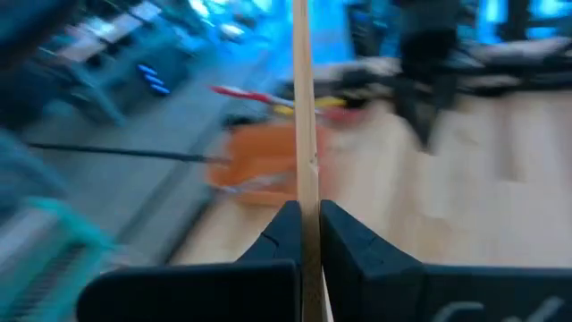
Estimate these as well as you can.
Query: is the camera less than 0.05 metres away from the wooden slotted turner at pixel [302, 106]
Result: no
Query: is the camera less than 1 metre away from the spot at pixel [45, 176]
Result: no
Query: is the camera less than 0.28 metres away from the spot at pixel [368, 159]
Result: no
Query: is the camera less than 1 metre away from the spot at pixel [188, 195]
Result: no
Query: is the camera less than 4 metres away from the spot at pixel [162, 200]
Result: yes
